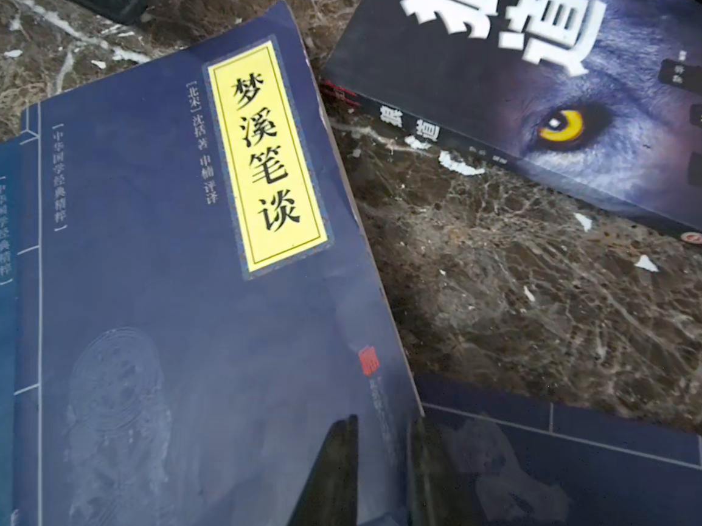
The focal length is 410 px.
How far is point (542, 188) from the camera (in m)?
0.18
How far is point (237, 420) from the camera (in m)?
0.13
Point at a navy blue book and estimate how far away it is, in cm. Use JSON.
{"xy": [581, 481], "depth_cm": 13.5}
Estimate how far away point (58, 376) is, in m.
0.14
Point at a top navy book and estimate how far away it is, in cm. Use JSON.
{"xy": [208, 332], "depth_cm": 13.9}
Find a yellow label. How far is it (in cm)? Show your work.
Pixel: (281, 223)
Edges: (228, 165), (301, 145)
Size in the image = √((301 - 228)² + (165 - 145)²) = 76 px
Physical size ≈ 3.0 cm
Depth = focal length · physical size / size in the image = 410 · 3.0 / 76 = 16.2 cm
